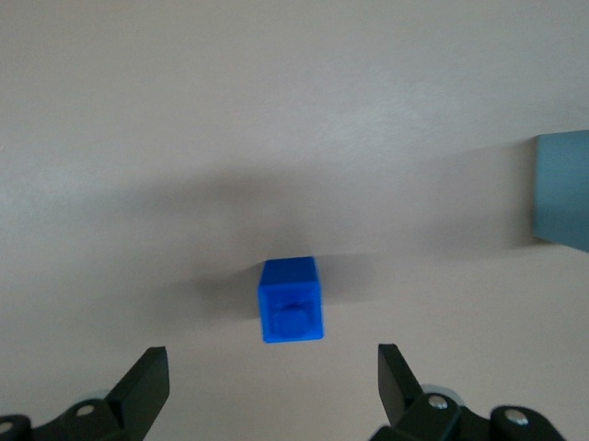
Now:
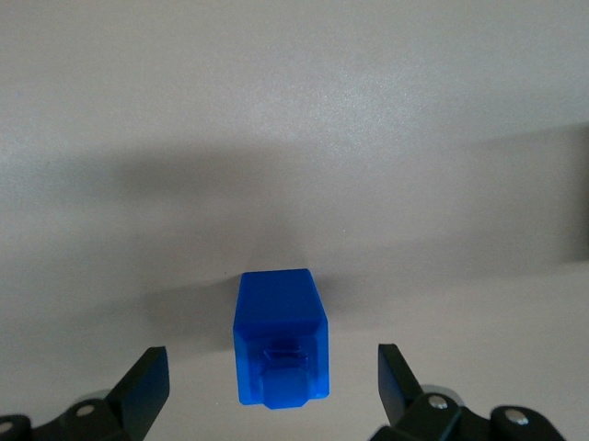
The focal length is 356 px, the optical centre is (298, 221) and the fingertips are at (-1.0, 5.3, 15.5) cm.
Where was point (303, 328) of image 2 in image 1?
[304, 289]
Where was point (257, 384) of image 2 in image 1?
[274, 326]
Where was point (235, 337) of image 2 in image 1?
[259, 295]
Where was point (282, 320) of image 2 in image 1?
[289, 283]
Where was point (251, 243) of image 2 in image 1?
[271, 238]
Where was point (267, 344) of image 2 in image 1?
[279, 300]
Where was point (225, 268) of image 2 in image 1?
[252, 258]
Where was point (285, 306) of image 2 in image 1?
[293, 277]
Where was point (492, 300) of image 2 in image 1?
[457, 279]
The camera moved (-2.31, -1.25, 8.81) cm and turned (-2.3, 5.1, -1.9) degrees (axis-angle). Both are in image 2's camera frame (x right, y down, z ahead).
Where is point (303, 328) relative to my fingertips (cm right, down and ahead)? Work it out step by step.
In image 1: (304, 289)
Lens distortion: small
Without the rotation = (304, 289) rotated by (2.3, -5.1, 1.9) degrees = (270, 274)
Disparity in y = 274 − 328 = -54 px
Pixels from centre = 274 − 221 = 53 px
Depth = (focal length × move down − pixels from centre × move ahead) ÷ disparity = (356 × (-1.25) − 53 × 8.81) ÷ (-54) = (-445 − 466.93) ÷ (-54) = -911.93 ÷ (-54) = 16.9 cm
Right of the camera = (x − centre x) × depth ÷ focal length = (303 − 298) × 16.9 ÷ 356 = 0.2 cm
Down from the camera = (y − centre y) × depth ÷ focal length = (328 − 221) × 16.9 ÷ 356 = 5.1 cm
From the fingertips = (right, down, depth) − fingertips = (0.2, 5.1, 16.9) − (-1.0, 5.3, 15.5) = (1.2, -0.2, 1.4) cm
Would closing now pinch that exact spot? maybe
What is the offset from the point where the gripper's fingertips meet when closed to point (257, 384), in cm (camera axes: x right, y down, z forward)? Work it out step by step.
In image 1: (274, 326)
Lens distortion: small
Without the rotation = (274, 326) rotated by (2.3, -5.1, 1.9) degrees = (239, 310)
Disparity in y = 310 − 384 = -74 px
Pixels from centre = 310 − 221 = 89 px
Depth = (focal length × move down − pixels from centre × move ahead) ÷ disparity = (356 × (-1.25) − 89 × 8.81) ÷ (-74) = (-445 − 784.09) ÷ (-74) = -1229.09 ÷ (-74) = 16.6 cm
Right of the camera = (x − centre x) × depth ÷ focal length = (257 − 298) × 16.6 ÷ 356 = -1.9 cm
Down from the camera = (y − centre y) × depth ÷ focal length = (384 − 221) × 16.6 ÷ 356 = 7.6 cm
From the fingertips = (right, down, depth) − fingertips = (-1.9, 7.6, 16.6) − (-1.0, 5.3, 15.5) = (-0.9, 2.3, 1.1) cm
Would closing now pinch that exact spot? no
